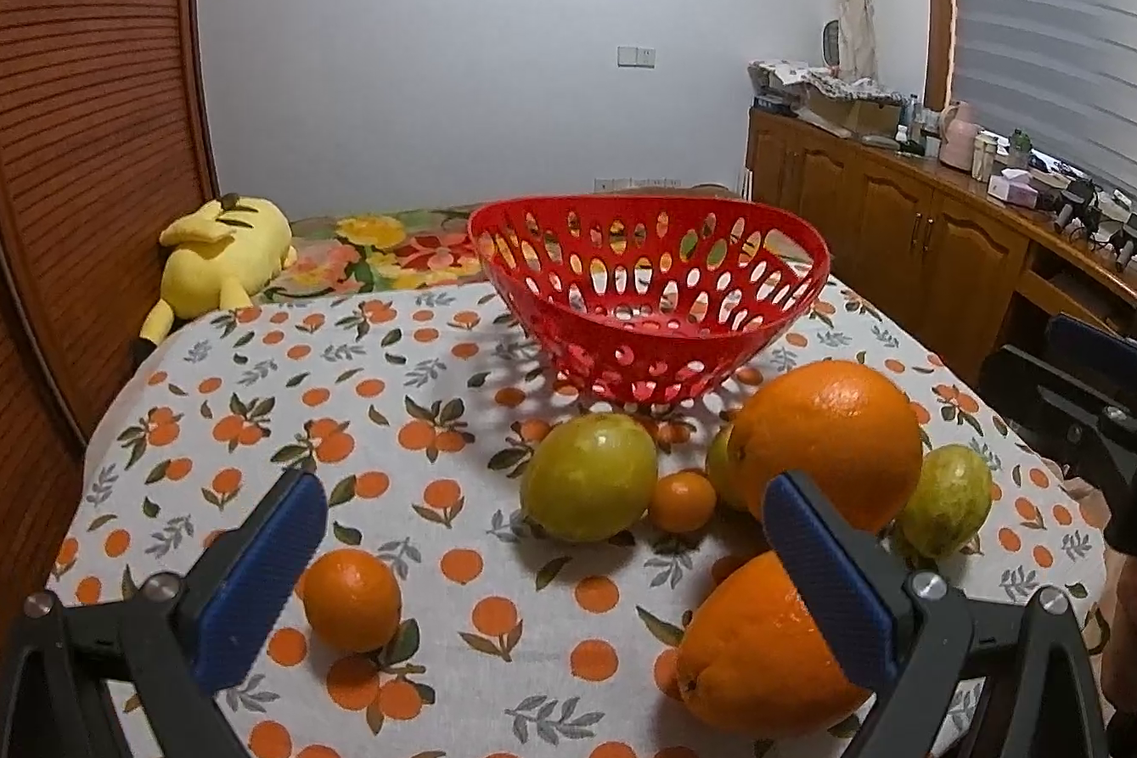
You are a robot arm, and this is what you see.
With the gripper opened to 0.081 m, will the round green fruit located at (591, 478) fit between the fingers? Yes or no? Yes.
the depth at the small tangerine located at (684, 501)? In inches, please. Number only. 9.5
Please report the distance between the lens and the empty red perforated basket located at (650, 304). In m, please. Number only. 0.451
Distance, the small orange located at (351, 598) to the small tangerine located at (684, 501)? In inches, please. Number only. 6.4
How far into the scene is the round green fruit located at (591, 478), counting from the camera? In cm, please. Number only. 22.5
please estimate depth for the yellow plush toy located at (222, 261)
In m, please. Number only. 0.850
